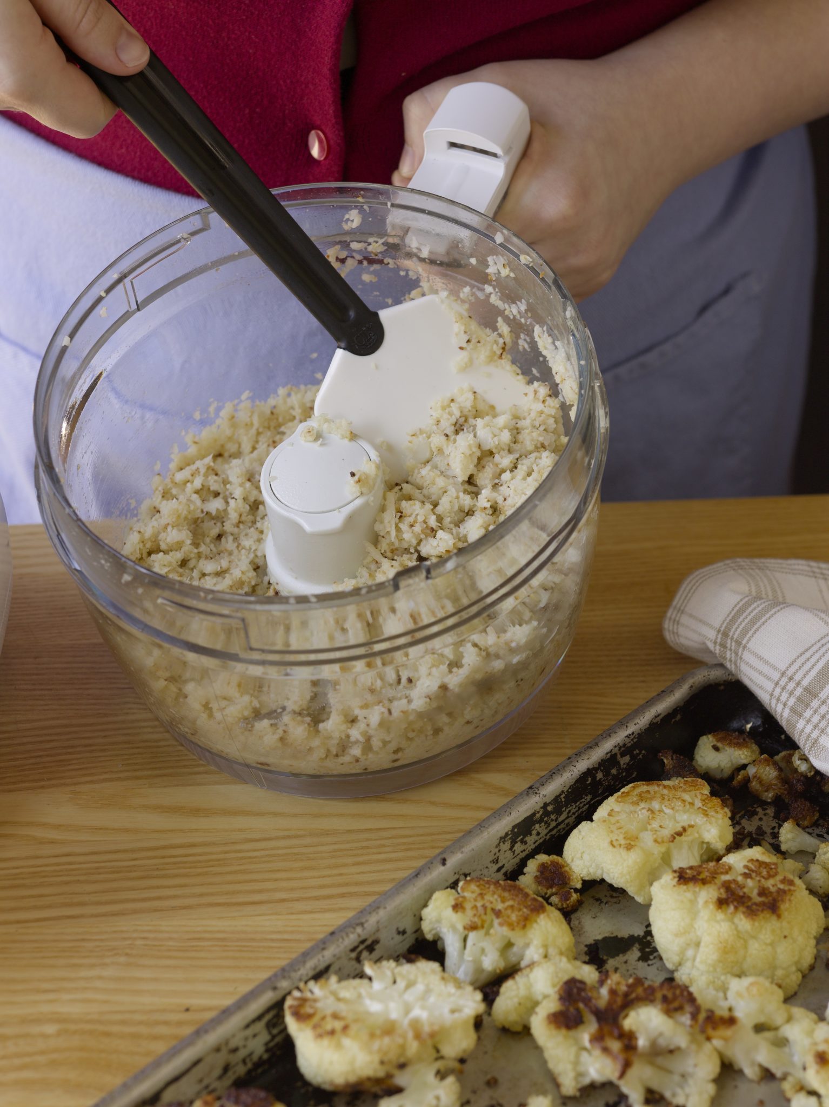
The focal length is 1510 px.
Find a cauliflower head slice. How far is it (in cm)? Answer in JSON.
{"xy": [380, 1025], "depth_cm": 51.1}
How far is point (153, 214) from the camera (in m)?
0.742
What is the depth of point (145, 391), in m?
0.686
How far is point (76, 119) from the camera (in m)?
0.566
